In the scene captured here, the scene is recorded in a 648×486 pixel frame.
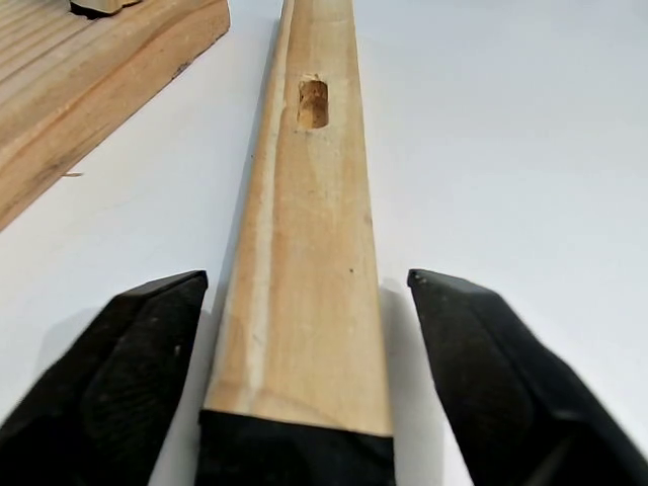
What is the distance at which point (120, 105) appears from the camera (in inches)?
5.78

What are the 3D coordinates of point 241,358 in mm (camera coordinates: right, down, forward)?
(-17, 22, 68)

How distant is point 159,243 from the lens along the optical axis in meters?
0.115

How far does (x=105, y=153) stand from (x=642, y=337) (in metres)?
0.226

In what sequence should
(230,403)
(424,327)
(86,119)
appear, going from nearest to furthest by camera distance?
1. (230,403)
2. (424,327)
3. (86,119)

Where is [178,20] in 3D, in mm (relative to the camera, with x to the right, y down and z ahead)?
(-76, -129, 165)

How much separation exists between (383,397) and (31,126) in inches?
5.97

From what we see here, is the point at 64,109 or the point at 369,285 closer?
the point at 369,285

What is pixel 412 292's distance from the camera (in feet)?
0.323

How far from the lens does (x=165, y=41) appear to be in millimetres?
161

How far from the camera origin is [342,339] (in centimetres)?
7.3

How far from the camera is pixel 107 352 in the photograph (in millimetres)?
57

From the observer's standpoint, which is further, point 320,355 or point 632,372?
point 632,372

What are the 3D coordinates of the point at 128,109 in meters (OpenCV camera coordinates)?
(-0.095, -0.074, 0.152)

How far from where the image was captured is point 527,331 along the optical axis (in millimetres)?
61

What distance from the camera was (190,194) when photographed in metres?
0.129

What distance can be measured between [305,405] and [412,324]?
0.174ft

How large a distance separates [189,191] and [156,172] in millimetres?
19

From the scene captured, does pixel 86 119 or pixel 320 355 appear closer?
pixel 320 355

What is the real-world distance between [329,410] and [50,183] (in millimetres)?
141

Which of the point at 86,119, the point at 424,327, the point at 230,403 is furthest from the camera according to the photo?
the point at 86,119

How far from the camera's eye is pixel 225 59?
18.7 centimetres

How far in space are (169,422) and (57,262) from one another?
0.234 ft
